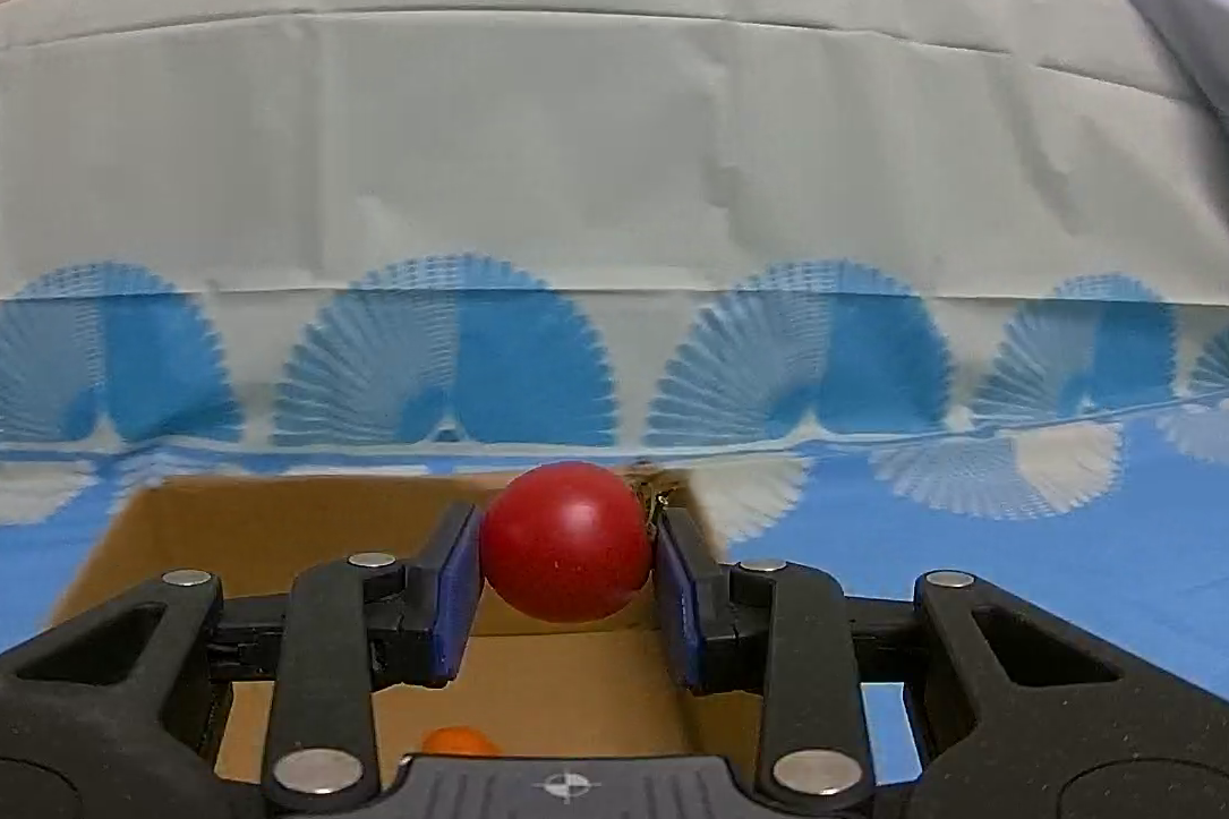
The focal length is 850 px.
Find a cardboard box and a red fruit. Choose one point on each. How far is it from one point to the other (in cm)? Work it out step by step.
Cardboard box: pixel (587, 689), depth ≈ 40.6 cm
Red fruit: pixel (562, 540), depth ≈ 12.7 cm
Offset in the image plane ≈ 15.2 cm
Depth offset = 40.6 - 12.7 = 27.9 cm
Total distance = sqrt(offset in the image plane^2 + depth offset^2) = sqrt(15.2^2 + 27.9^2) = 31.8 cm
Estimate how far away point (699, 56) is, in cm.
64.9
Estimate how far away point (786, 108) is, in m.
0.658
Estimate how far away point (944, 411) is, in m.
0.698
